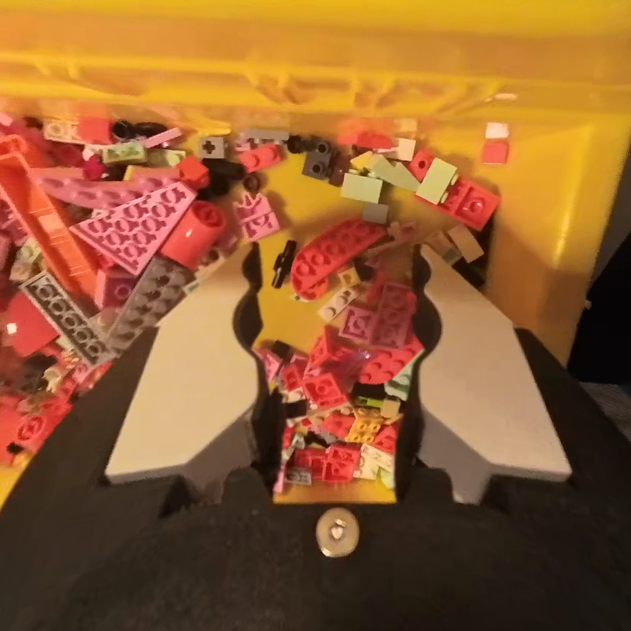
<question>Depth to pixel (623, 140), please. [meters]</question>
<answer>roughly 0.095 m</answer>
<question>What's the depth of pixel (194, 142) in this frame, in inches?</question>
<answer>roughly 6.0 in</answer>
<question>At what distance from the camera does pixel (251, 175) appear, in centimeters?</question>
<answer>roughly 15.2 cm</answer>
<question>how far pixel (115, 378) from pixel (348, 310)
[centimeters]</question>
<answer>roughly 11.1 cm</answer>
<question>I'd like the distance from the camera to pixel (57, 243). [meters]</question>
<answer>roughly 0.162 m</answer>
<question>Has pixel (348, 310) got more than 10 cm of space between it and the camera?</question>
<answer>yes</answer>
